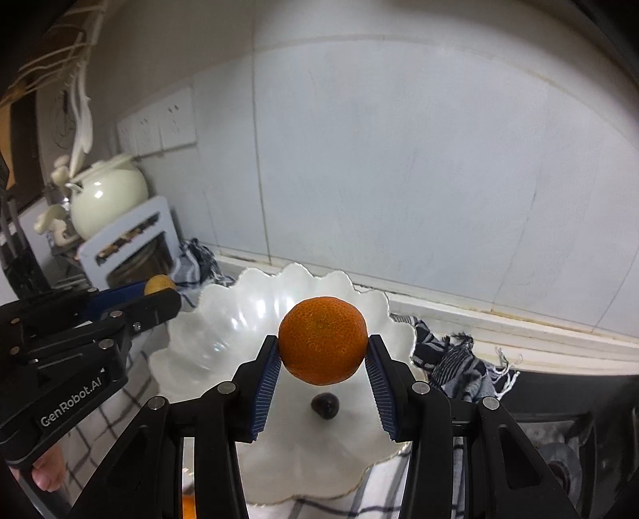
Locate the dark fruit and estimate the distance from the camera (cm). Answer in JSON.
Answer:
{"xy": [326, 405], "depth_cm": 22.5}

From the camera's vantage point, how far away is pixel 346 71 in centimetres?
19.1

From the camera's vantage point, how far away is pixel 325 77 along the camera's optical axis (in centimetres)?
20.1

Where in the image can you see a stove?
[559, 451]

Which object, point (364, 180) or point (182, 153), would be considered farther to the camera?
point (182, 153)

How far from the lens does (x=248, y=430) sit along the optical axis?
0.205 ft

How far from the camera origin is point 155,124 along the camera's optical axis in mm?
288

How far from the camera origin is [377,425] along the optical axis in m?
0.205

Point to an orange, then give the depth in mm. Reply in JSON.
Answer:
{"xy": [322, 339], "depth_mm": 105}

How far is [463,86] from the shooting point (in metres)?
0.159

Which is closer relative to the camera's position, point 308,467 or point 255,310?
point 308,467

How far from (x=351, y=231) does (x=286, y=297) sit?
125 millimetres

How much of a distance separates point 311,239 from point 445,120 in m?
0.229

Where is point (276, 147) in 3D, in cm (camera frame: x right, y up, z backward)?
(-5.7, 15.6, -27.0)

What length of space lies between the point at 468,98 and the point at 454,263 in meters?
0.200

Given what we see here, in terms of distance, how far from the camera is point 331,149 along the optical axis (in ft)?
0.830

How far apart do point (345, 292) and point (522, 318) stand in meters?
0.281

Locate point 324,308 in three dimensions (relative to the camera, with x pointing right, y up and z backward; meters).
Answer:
(0.001, -0.016, -0.115)

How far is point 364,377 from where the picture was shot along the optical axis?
266mm

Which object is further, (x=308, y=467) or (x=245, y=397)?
(x=308, y=467)
